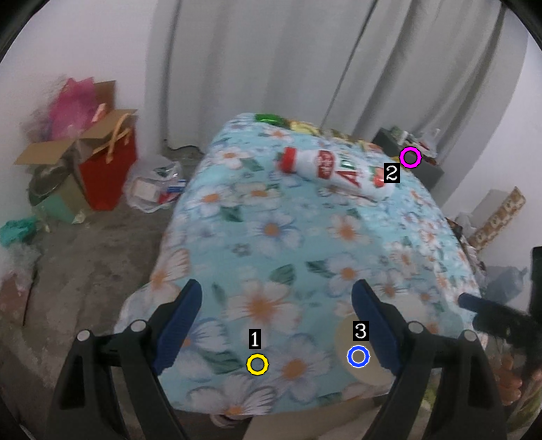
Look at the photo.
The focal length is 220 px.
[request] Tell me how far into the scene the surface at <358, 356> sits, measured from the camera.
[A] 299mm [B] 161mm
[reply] [B]
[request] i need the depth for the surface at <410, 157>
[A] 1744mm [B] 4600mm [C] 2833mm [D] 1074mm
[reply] [D]
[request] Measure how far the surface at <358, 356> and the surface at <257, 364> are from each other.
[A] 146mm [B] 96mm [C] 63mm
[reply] [B]
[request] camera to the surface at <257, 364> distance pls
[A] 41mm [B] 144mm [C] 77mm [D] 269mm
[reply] [B]
